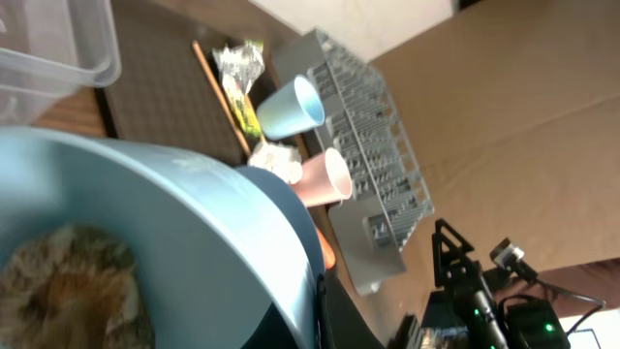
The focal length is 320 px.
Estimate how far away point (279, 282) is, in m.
0.066
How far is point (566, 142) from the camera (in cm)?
86.6
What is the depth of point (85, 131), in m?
0.260
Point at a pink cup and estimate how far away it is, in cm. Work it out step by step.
Pixel: (324, 187)
Opposite edges: (310, 160), (334, 202)
Apparent size = √((334 - 310)² + (202 - 160)²) = 48 px
Physical size ≈ 6.9 cm
Distance = focal length × physical size / apparent size = 320 × 6.9 / 48 = 46.0 cm
